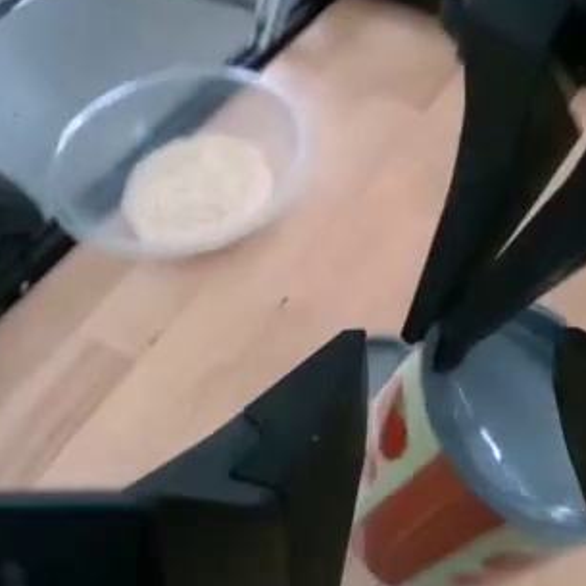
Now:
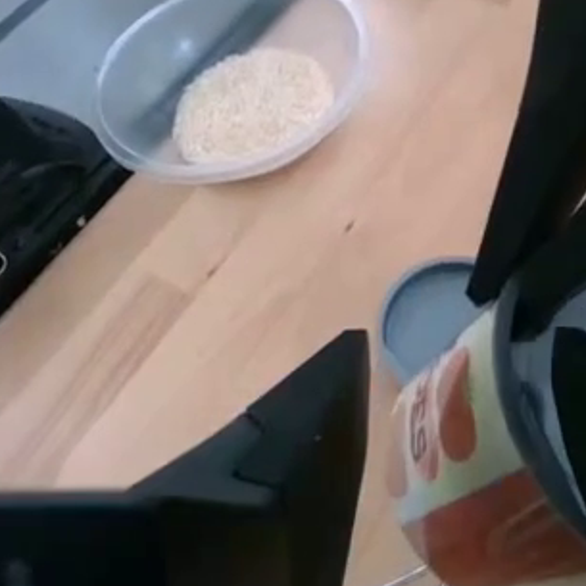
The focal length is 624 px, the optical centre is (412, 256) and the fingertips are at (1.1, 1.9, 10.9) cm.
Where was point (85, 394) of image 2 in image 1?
[27, 452]
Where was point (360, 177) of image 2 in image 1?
[294, 258]
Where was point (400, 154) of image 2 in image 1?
[331, 239]
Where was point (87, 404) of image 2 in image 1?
[29, 461]
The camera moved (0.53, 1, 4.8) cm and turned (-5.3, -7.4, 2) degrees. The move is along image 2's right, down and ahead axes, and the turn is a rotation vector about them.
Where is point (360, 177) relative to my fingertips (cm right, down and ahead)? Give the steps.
Same point in image 1: (294, 258)
Lens distortion: small
Without the rotation = (294, 258) rotated by (5.3, 7.4, -2) degrees = (375, 203)
Parallax in y = 203 - 177 = 26 px
Pixels from centre = 203 - 256 = -53 px
Depth = (focal length * move down - pixels from centre * move ahead) / parallax = (624 * 1 - (-53) * 4.8) / 26 = (624 - (-254.4)) / 26 = 878.4 / 26 = 33.8 cm
Right of the camera = (x - centre x) * depth / focal length = (360 - 412) * 33.8 / 624 = -2.8 cm
Down from the camera = (y - centre y) * depth / focal length = (177 - 256) * 33.8 / 624 = -4.3 cm
Offset = (right, down, depth) - fingertips = (-2.8, -4.3, 33.8) - (1.1, 1.9, 10.9) = (-3.9, -6.2, 22.9) cm
Would the fingertips close on that exact spot? no
